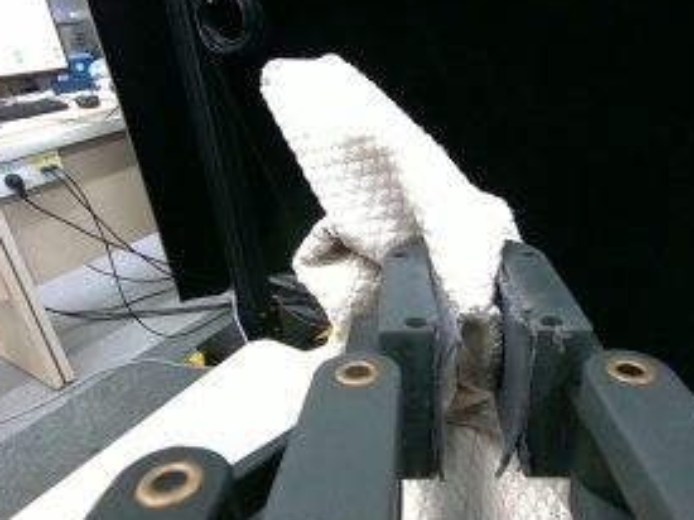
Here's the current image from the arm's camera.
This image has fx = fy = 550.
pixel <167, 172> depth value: 1.51m.
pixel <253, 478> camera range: 0.07m.
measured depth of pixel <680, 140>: 0.87m.
